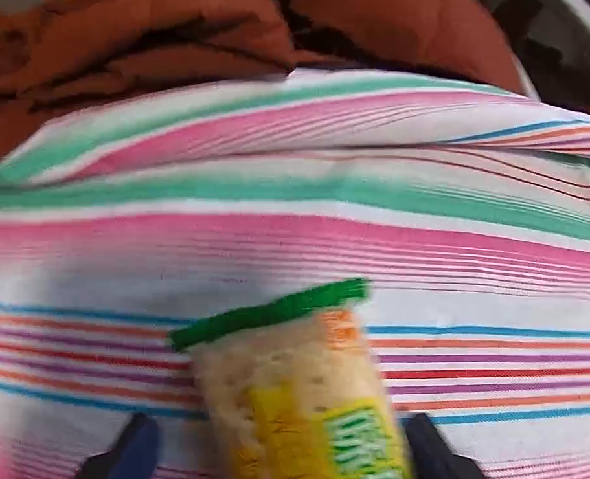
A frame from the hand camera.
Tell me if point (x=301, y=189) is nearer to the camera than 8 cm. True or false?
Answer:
False.
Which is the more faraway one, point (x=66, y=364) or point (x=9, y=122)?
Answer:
Point (x=9, y=122).
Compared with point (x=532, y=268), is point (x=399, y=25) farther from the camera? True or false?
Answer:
True.
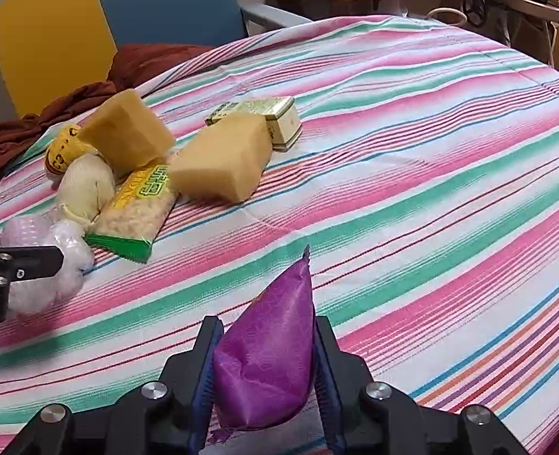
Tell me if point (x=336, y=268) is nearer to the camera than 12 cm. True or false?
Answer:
False.
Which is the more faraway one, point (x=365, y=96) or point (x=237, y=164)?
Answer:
Point (x=365, y=96).
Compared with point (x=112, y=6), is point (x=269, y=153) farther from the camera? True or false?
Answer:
False.
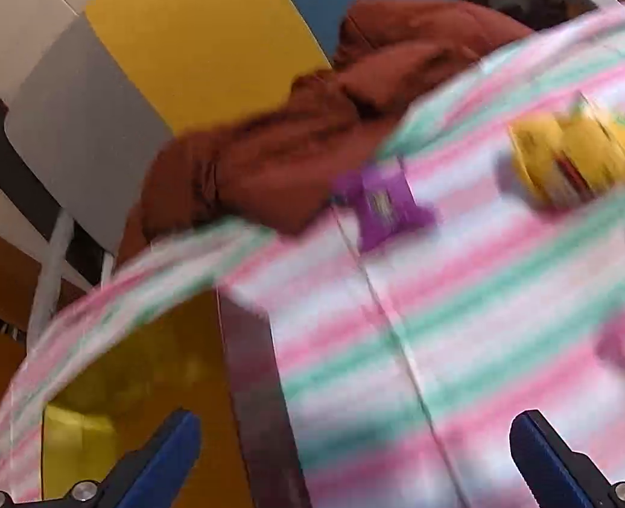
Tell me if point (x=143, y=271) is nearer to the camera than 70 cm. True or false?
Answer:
True.
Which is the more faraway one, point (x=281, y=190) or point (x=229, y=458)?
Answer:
Point (x=281, y=190).
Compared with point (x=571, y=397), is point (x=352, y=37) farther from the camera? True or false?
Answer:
True.
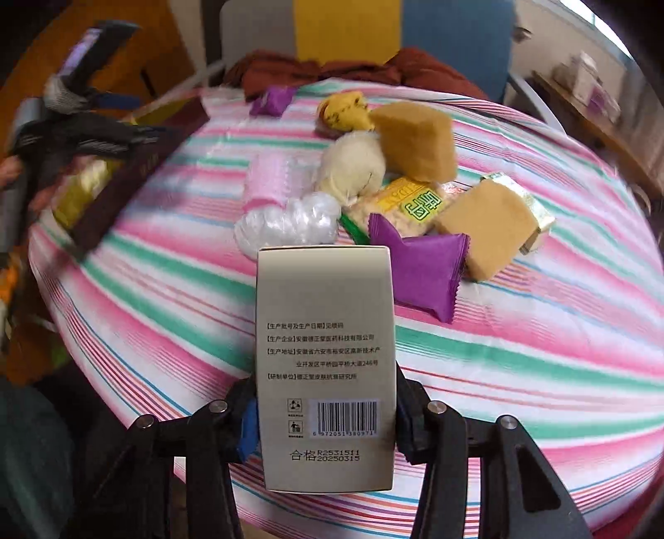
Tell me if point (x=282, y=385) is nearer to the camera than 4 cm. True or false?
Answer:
False.
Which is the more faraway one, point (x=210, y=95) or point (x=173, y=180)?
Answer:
Point (x=210, y=95).
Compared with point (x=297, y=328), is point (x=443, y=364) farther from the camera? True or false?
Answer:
True.
